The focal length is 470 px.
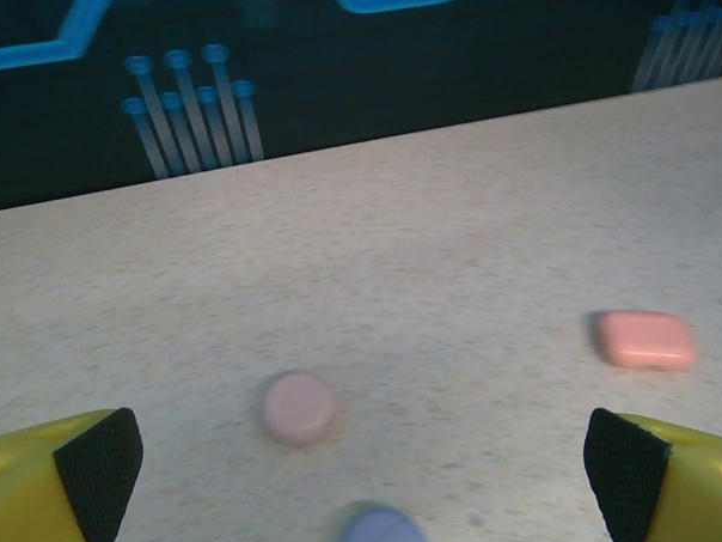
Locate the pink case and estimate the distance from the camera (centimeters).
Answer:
[299,407], 30.1 centimeters

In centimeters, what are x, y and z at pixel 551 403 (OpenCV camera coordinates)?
(12.8, 8.9, 31.3)

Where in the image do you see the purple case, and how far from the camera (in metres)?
[383,534], 0.246 metres

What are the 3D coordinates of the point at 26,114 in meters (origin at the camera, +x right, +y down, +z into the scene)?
(-0.330, -0.155, 0.449)

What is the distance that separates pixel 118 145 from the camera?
19.36 inches

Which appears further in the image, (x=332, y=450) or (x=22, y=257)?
(x=22, y=257)

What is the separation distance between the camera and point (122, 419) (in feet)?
0.30

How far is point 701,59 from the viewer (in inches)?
23.75

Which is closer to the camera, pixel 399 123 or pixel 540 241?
pixel 540 241

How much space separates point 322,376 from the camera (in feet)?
1.11

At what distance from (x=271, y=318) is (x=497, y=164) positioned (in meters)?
0.30

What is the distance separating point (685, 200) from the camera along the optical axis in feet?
1.49

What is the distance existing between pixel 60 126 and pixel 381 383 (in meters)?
0.41

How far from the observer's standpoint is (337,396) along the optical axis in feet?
1.07

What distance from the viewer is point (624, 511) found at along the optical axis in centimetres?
8.4

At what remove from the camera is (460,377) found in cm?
33.1

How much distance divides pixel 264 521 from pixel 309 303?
167mm

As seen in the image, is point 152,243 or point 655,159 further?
point 655,159
